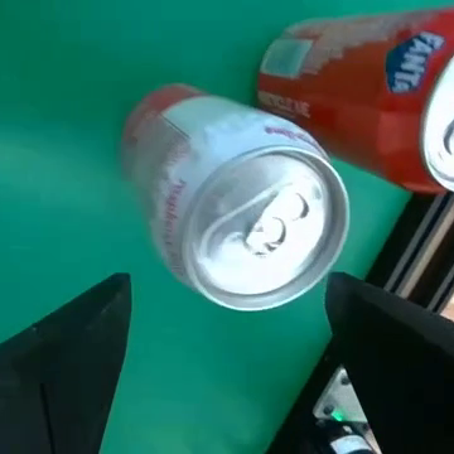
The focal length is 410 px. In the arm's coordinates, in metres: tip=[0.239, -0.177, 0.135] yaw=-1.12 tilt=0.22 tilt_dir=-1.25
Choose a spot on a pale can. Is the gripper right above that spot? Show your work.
Pale can: pixel (238, 216)
Going straight down, the gripper lands at: (222, 268)
Error right in the picture: about 0.004 m
Error up in the picture: about 0.016 m
Picture right, in the arm's axes = (cos(yaw), sin(yaw)) = (cos(-1.12), sin(-1.12)) = (0.436, -0.900)
Picture up, in the arm's axes = (-sin(yaw), cos(yaw)) = (0.900, 0.436)
Move = error right * picture right + error up * picture up = 0.004 * (0.436, -0.900) + 0.016 * (0.900, 0.436) = (0.016, 0.003) m
Goal = tip + move = (0.239, -0.177) + (0.016, 0.003) = (0.255, -0.174) m
Length of the move = sqrt(0.016^2 + 0.003^2) = 0.016 m
Lined up (within 0.02 m)? 0.016 < 0.02, so yes
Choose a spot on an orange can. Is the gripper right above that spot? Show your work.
Orange can: pixel (429, 102)
Going straight down, the gripper lands at: (222, 268)
Error right in the picture: about 0.068 m
Error up in the picture: about 0.046 m
Picture right, in the arm's axes = (cos(yaw), sin(yaw)) = (cos(-1.12), sin(-1.12)) = (0.436, -0.900)
Picture up, in the arm's axes = (-sin(yaw), cos(yaw)) = (0.900, 0.436)
Move = error right * picture right + error up * picture up = 0.068 * (0.436, -0.900) + 0.046 * (0.900, 0.436) = (0.071, -0.041) m
Goal = tip + move = (0.239, -0.177) + (0.071, -0.041) = (0.310, -0.218) m
Length of the move = sqrt(0.071^2 + (-0.041)^2) = 0.082 m
Lined up (within 0.02 m)? 0.082 >= 0.02, so no
